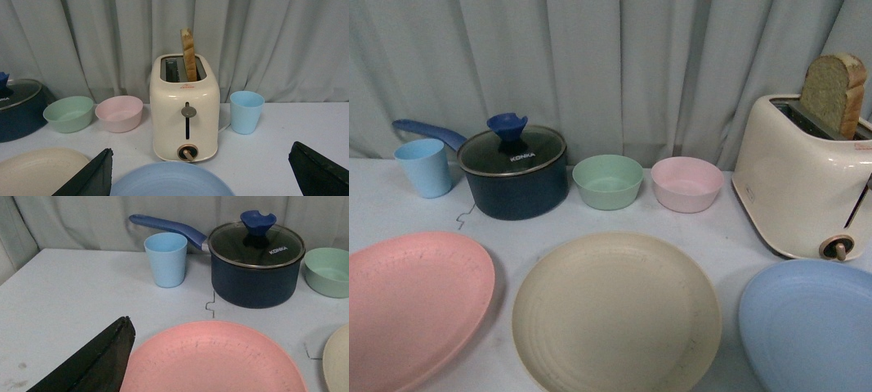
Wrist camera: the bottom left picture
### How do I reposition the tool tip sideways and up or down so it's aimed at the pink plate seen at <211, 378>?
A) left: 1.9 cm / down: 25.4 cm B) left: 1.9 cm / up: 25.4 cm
A) left: 1.9 cm / down: 25.4 cm

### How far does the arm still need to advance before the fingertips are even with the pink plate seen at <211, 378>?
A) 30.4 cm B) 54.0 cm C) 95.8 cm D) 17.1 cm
D) 17.1 cm

